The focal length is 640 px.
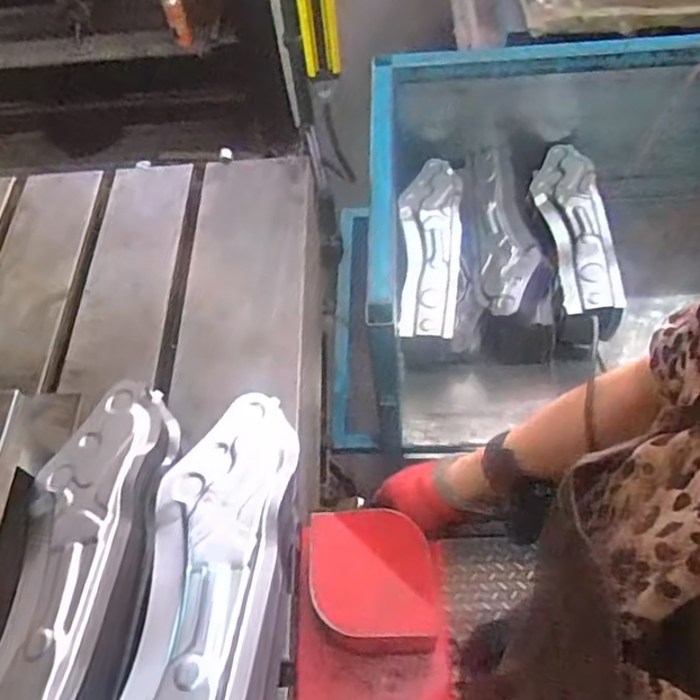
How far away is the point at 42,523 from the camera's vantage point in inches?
24.56

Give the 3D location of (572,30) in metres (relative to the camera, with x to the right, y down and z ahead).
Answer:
(0.635, -0.912, 1.842)

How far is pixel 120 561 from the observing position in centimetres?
57.2

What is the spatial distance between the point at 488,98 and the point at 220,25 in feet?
4.517

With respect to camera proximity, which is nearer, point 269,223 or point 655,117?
point 269,223

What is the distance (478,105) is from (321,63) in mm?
448

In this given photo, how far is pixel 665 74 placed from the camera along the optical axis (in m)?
1.220

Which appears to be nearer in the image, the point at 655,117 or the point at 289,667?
the point at 289,667

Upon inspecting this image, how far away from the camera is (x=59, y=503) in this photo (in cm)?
63.1

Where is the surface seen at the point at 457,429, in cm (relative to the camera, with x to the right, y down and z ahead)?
(20.5, 15.1, 122.7)

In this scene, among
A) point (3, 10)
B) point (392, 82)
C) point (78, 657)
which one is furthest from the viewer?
point (3, 10)

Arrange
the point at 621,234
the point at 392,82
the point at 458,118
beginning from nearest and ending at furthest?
1. the point at 392,82
2. the point at 458,118
3. the point at 621,234

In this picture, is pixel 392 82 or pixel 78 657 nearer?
pixel 78 657

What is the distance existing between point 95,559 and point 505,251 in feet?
3.053

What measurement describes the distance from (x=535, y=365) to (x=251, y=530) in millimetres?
843

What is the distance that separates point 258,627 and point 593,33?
191.9cm

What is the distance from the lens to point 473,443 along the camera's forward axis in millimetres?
1216

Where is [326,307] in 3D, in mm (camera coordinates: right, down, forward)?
(-47, -85, 1303)

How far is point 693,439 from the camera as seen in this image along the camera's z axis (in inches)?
11.40

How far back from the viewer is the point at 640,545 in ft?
0.955

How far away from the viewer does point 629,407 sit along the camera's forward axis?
49.9cm

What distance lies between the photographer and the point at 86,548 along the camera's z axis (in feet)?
1.885

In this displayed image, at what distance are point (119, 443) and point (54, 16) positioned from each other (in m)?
2.253
